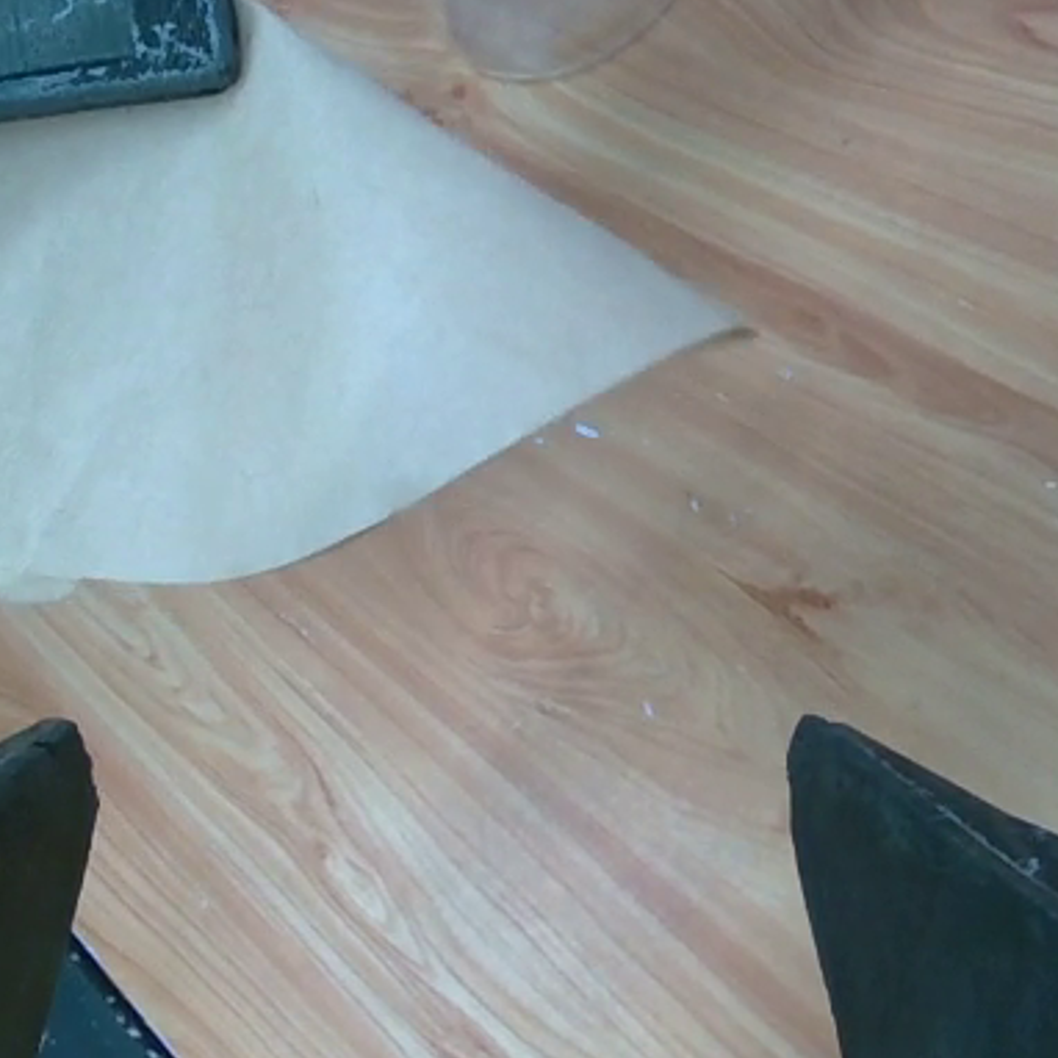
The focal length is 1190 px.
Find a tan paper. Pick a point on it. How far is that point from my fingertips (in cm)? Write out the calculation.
Where the fingertips would meet: at (394, 752), depth ≈ 14.9 cm
Tan paper: at (156, 330), depth ≈ 16.1 cm
Ahead = object depth - fingertip depth = 16.1 - 14.9 = 1.2 cm
Right of the fingertips ≈ -3.3 cm
Down from the fingertips ≈ -5.6 cm
Total distance = √(ahead² + right² + down²) = √(1.2² + (-3.3)² + (-5.6)²) = 6.6 cm
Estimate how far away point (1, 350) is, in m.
0.166
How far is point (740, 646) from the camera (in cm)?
29.3
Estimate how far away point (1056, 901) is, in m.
0.087
